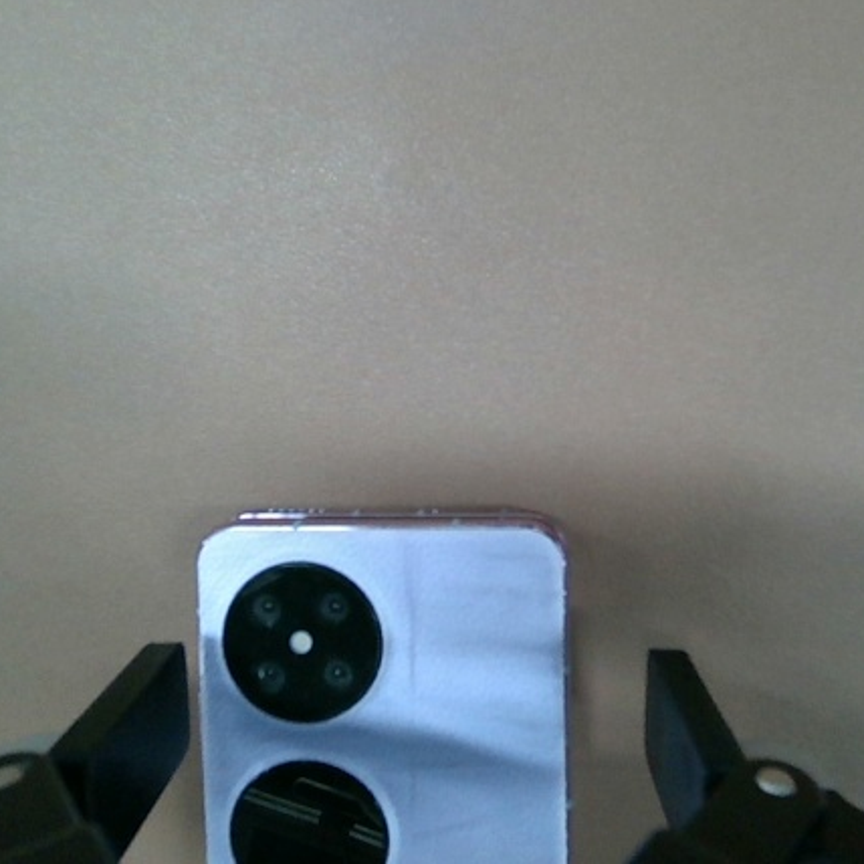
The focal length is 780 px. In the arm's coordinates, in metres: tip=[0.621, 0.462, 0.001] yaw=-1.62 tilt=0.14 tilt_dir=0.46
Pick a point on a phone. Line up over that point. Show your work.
Phone: at (386, 673)
Spot straight below the gripper: (423, 667)
Offset right in the image ≈ -0.007 m
Offset up in the image ≈ 0.002 m
Image right, in the arm's axes = (cos(yaw), sin(yaw)) = (cos(-1.62), sin(-1.62)) = (-0.049, -0.999)
Image up, in the arm's axes = (-sin(yaw), cos(yaw)) = (0.999, -0.049)
Move = offset right × image right + offset up × image up = -0.007 × (-0.049, -0.999) + 0.002 × (0.999, -0.049) = (0.002, 0.007) m
Goal = tip + move = (0.621, 0.462) + (0.002, 0.007) = (0.623, 0.469) m
Distance to move = √(0.002² + 0.007²) = 0.007 m
Lined up before moving (within 0.02 m)? 0.007 < 0.02, so yes
